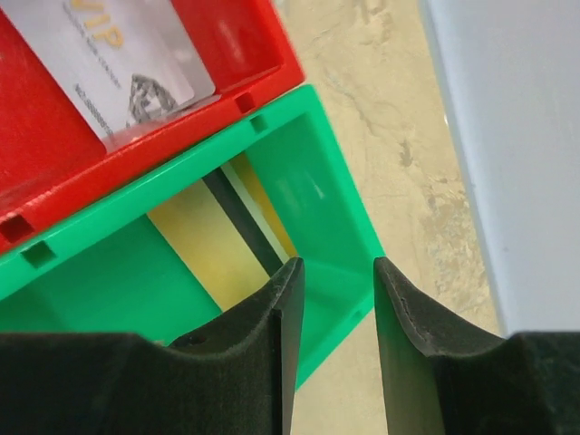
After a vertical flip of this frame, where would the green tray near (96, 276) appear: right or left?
Left.
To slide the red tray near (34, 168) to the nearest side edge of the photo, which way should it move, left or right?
Left.
